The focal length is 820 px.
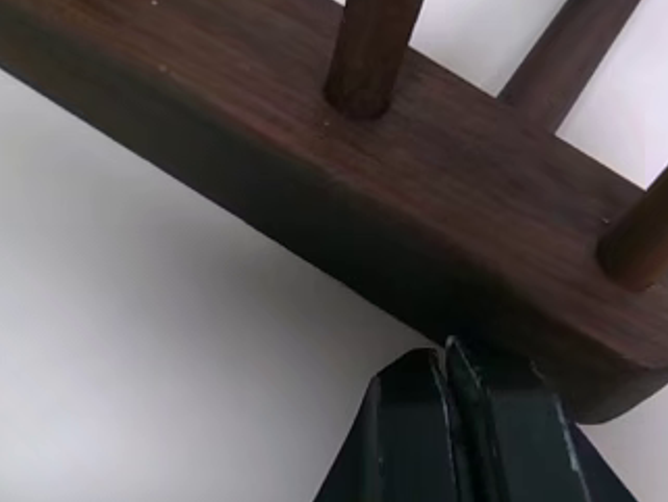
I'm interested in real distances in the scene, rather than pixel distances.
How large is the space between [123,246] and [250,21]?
33 millimetres

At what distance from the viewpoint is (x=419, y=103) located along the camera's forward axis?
3.87 inches

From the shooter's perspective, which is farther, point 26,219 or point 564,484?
point 26,219

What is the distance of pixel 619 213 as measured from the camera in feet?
0.310

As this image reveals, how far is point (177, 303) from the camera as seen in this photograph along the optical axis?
10.6 centimetres

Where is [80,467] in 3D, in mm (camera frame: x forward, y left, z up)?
(96, 30, -26)

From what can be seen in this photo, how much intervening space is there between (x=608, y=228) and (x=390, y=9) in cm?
3.5

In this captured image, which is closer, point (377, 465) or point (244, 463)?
point (377, 465)

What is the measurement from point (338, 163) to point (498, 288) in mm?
23

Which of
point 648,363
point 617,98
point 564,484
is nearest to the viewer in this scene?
point 564,484

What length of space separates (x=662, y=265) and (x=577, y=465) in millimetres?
30

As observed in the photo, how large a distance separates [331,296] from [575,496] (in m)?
0.051

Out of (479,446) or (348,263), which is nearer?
(479,446)

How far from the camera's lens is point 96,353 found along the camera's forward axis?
0.336 ft

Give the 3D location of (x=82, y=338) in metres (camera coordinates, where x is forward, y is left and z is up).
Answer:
(0.103, 0.031, -0.011)

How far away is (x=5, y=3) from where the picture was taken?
0.104 m

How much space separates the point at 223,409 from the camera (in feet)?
0.331

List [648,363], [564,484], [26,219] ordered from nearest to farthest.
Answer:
1. [564,484]
2. [648,363]
3. [26,219]

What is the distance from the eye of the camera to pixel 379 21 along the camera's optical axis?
0.279 ft

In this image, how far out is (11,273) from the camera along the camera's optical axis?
105 millimetres

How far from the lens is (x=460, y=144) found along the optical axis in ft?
0.316

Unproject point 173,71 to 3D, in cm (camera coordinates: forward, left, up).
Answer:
(9.8, 1.8, 2.1)
